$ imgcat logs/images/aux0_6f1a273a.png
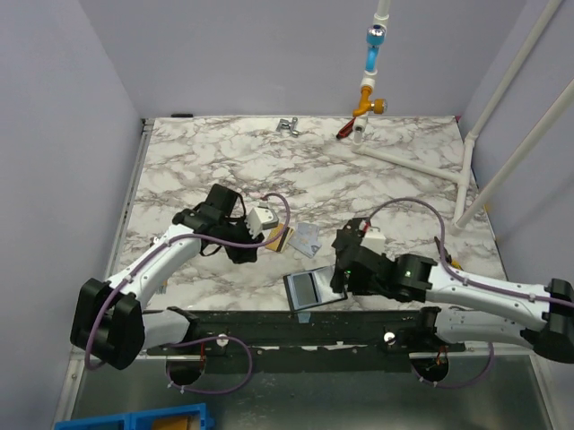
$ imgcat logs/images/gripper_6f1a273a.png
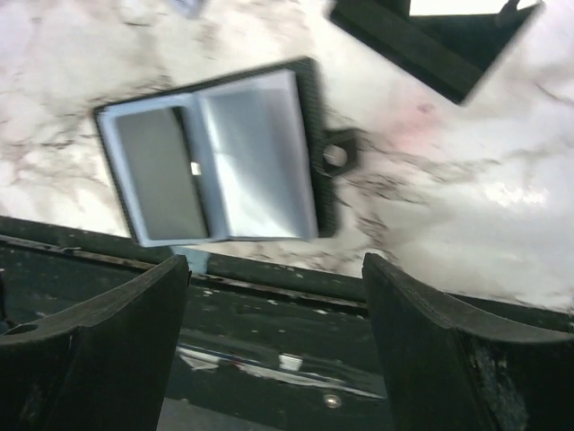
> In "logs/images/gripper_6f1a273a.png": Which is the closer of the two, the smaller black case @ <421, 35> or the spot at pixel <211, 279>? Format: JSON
{"estimate": "smaller black case @ <421, 35>"}
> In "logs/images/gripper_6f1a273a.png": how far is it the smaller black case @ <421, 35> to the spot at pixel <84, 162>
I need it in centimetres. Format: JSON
{"estimate_cm": 24.1}
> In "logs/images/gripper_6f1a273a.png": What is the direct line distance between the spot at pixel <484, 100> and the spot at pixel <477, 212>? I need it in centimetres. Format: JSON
{"estimate_cm": 6.0}
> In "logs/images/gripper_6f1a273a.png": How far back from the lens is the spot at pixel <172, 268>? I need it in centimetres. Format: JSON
{"estimate_cm": 12.9}
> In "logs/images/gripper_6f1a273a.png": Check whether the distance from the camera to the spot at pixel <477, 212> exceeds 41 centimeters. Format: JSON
{"estimate": false}
